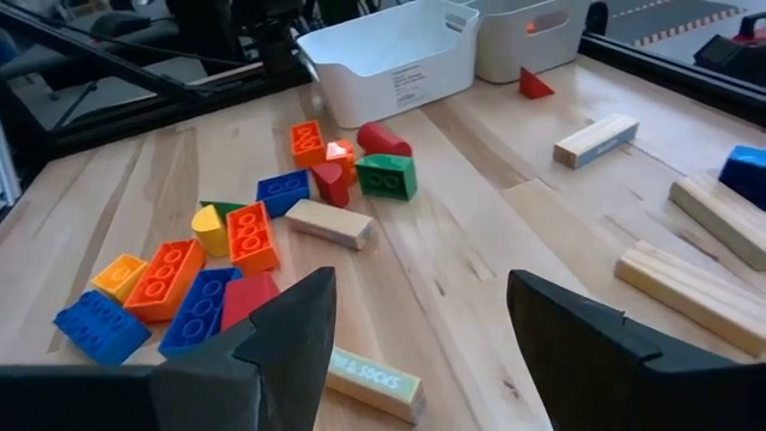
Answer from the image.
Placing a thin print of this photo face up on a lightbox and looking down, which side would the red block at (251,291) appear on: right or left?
Left.
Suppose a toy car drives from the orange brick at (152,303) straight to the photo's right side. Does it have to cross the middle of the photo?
Yes.
